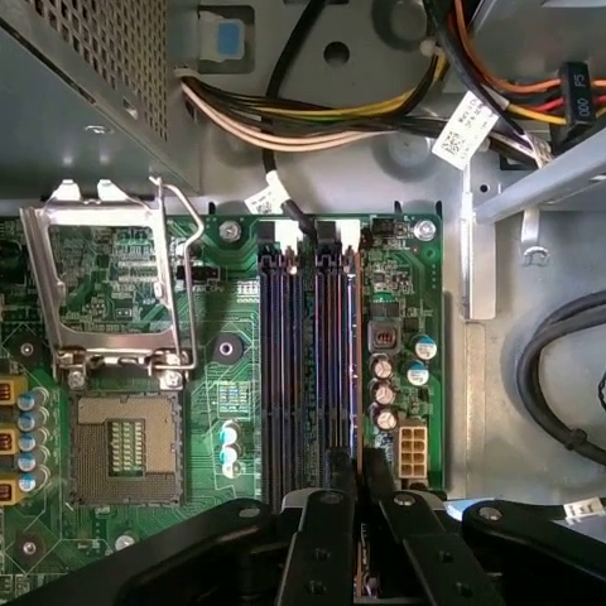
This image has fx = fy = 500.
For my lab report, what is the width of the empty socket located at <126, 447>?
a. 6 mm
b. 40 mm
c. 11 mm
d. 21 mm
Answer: b. 40 mm
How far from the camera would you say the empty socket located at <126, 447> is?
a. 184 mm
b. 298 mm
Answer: a. 184 mm
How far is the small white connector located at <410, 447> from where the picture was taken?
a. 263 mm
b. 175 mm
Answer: b. 175 mm
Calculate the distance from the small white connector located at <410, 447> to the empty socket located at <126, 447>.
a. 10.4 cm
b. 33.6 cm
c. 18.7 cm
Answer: a. 10.4 cm
